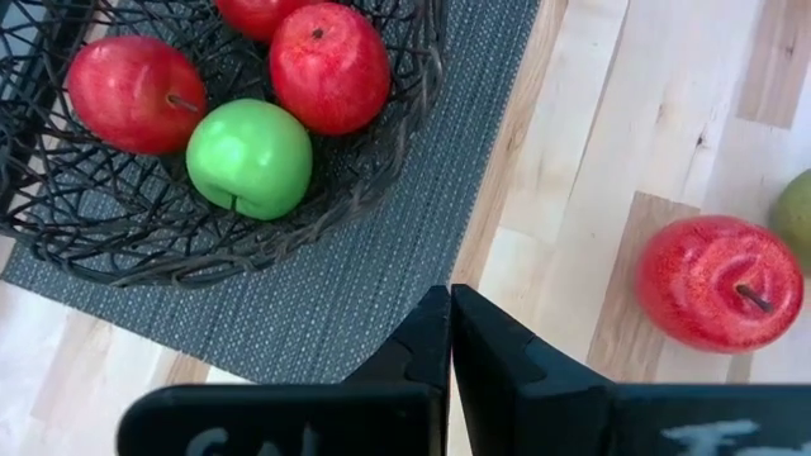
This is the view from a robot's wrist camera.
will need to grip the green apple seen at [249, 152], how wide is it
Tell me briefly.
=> 7.6 cm wide.
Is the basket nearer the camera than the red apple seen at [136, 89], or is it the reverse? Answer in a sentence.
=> It looks like the red apple is nearer.
